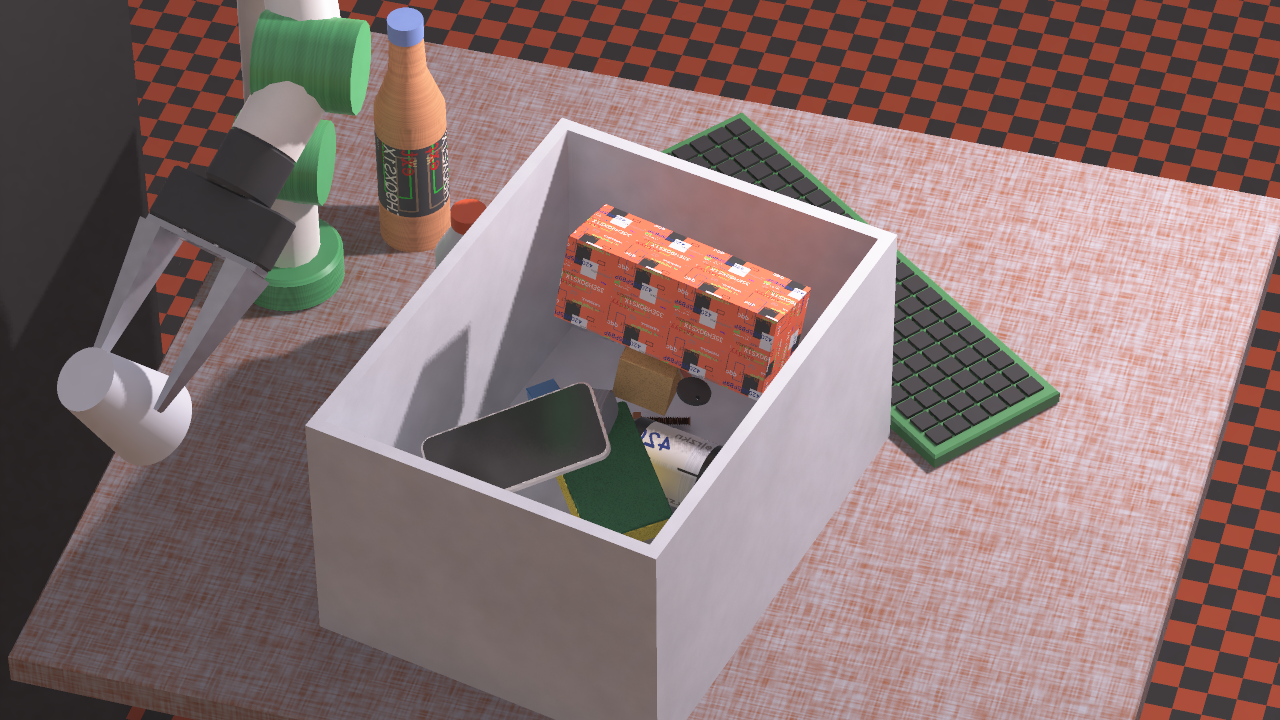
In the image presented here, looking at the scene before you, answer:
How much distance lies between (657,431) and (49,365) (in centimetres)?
75.0

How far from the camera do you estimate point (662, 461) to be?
404.2cm

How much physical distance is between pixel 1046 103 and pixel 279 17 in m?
2.043

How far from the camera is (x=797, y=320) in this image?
394.8cm

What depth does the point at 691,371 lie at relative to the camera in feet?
12.978

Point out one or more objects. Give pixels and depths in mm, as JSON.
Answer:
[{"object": "box", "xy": [680, 301], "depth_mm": 3932}, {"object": "cup", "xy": [124, 405], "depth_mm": 3701}]

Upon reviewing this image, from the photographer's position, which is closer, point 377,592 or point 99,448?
point 377,592

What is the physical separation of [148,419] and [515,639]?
1.152 feet

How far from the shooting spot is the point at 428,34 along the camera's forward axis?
5.754 metres

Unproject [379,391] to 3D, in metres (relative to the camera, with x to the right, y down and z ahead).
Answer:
(-0.200, 0.024, 3.916)

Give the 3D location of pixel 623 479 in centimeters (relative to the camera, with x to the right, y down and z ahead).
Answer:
(-1.3, 9.4, 400.1)

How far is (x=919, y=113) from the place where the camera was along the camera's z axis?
5.650 meters

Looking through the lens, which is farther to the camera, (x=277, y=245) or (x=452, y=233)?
(x=452, y=233)

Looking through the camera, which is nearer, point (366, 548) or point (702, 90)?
point (366, 548)

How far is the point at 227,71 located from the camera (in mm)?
5710

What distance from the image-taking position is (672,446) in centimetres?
404.5

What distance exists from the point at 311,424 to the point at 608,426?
274 millimetres

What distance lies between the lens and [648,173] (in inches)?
160.13
